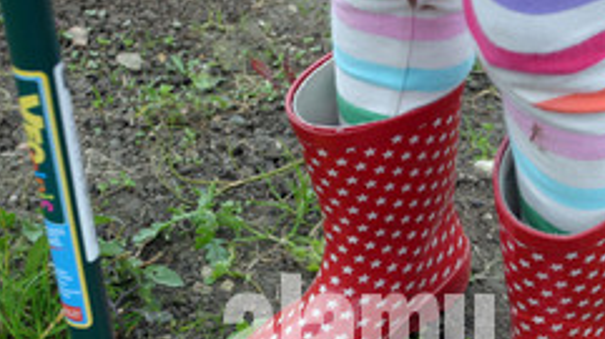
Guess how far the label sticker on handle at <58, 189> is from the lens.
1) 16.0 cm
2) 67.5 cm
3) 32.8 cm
2) 67.5 cm
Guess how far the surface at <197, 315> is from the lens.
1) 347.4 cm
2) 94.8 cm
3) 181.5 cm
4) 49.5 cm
2) 94.8 cm
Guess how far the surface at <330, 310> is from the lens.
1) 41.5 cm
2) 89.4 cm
2) 89.4 cm
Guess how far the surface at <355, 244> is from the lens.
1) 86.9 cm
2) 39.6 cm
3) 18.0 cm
1) 86.9 cm
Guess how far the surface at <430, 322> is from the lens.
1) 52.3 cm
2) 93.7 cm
2) 93.7 cm
